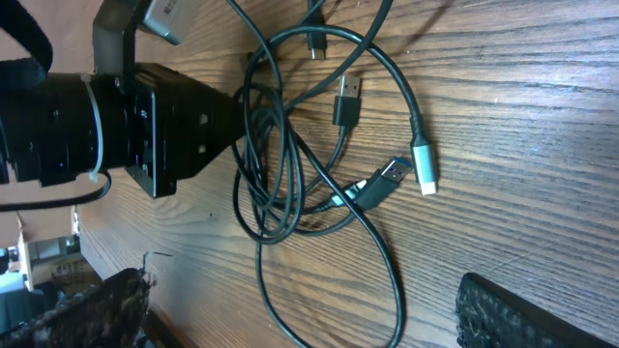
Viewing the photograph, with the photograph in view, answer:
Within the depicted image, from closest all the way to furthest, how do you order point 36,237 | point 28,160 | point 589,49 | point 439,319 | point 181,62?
point 589,49
point 28,160
point 439,319
point 181,62
point 36,237

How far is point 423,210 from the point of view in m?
0.176

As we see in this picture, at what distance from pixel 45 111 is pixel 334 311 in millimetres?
211

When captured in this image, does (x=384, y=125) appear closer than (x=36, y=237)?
Yes

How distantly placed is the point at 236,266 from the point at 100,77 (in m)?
0.206

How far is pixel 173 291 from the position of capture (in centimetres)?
42.5

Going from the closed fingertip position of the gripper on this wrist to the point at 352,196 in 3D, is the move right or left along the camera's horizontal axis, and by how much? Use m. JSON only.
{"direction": "right", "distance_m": 0.029}

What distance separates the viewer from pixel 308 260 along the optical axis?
0.792ft

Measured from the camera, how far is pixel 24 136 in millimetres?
144

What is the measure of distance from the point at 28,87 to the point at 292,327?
0.238 m

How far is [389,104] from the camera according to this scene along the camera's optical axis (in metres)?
0.183

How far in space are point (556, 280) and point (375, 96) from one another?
0.127 meters

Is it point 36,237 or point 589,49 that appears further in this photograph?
point 36,237

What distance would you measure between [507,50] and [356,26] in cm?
8.6

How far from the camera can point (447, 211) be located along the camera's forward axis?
0.167 metres

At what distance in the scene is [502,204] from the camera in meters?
0.149

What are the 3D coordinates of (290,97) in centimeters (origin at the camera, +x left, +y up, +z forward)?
(1.2, 5.6, 23.6)

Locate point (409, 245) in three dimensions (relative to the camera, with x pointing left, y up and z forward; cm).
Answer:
(-6.0, -4.3, 18.4)

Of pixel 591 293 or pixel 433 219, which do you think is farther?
pixel 433 219

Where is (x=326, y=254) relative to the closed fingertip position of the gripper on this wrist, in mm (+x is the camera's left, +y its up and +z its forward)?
(-14, -25, 134)

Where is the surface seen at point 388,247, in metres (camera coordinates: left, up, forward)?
(-0.050, -0.047, 0.193)

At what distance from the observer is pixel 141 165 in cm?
18.3

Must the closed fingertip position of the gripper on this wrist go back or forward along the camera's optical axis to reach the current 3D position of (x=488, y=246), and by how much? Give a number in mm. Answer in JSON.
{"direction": "forward", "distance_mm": 60}

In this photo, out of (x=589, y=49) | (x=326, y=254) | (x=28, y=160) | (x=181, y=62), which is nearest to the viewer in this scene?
(x=589, y=49)

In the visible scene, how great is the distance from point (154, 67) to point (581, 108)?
22.9 cm

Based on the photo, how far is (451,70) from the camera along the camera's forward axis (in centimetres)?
15.8

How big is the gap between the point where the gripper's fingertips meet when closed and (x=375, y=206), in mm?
107
